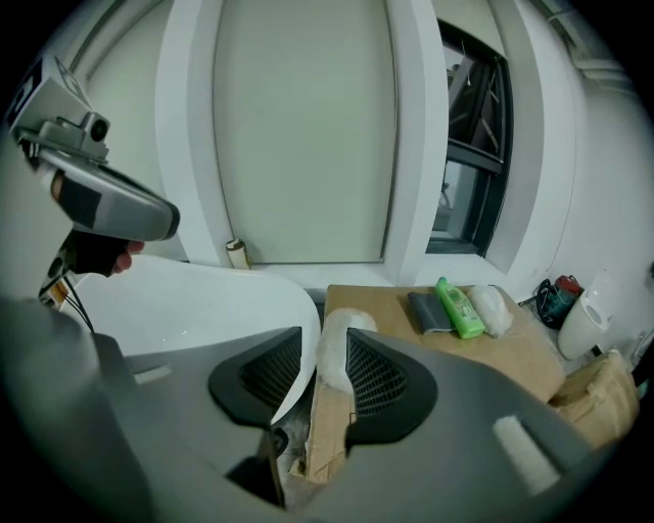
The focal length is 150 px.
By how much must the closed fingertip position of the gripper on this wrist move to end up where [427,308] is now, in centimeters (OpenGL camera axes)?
(28.8, -8.6, -26.6)

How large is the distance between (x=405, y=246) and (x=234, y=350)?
24.55 inches

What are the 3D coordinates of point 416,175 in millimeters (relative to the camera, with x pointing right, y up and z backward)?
(305, 284, -442)

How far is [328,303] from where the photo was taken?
17.17 inches

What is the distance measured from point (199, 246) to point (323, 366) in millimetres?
746

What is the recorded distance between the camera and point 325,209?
66.3 cm

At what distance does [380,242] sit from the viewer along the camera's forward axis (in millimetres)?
738

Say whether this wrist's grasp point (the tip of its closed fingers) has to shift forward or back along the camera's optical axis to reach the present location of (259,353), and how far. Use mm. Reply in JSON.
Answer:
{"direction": "back", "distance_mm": 42}

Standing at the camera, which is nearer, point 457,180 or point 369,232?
point 369,232

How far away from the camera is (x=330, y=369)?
0.817 feet

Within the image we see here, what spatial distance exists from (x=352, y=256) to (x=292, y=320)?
17.47 inches

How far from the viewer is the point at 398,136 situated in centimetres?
49.1

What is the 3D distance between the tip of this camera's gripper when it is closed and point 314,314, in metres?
0.372

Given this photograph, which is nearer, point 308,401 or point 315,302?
point 308,401

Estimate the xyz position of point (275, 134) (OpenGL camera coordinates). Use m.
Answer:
(-0.204, 0.500, -0.504)

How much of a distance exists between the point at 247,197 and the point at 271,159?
202mm

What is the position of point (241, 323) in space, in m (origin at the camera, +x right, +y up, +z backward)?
(-0.303, -0.232, -0.490)

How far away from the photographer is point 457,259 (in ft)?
2.700

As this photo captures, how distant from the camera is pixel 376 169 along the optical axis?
1.862 feet

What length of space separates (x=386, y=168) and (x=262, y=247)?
0.694 metres

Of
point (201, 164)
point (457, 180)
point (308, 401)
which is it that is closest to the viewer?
point (308, 401)

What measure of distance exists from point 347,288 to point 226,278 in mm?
507

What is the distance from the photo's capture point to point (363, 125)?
0.481 metres

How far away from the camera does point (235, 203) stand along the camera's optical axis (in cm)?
65.1

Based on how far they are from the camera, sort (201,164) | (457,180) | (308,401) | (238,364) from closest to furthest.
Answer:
(238,364) < (308,401) < (201,164) < (457,180)

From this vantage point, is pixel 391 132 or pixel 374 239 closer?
pixel 391 132

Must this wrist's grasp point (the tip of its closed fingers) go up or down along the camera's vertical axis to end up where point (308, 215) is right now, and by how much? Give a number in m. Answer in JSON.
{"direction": "up", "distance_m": 0.250}
